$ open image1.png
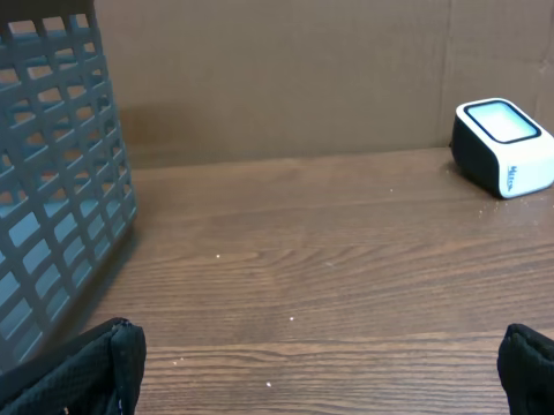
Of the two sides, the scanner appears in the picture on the right.
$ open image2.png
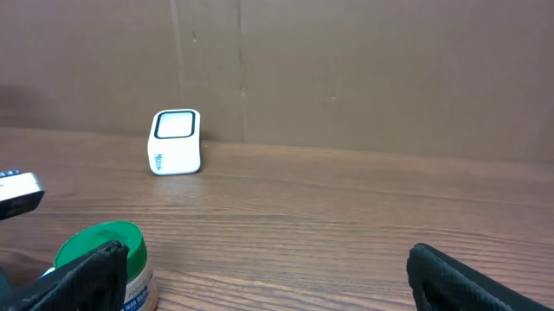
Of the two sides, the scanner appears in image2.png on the left.
